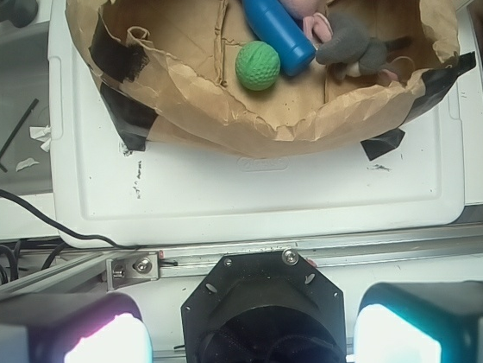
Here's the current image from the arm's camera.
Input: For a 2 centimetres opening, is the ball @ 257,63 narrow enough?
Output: No
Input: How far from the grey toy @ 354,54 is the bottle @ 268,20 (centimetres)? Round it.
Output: Approximately 8 centimetres
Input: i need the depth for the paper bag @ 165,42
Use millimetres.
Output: Approximately 268 millimetres
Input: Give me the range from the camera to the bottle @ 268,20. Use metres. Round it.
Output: Approximately 0.25 metres
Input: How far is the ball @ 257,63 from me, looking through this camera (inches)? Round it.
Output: Approximately 9 inches
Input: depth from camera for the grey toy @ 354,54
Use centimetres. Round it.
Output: Approximately 24 centimetres
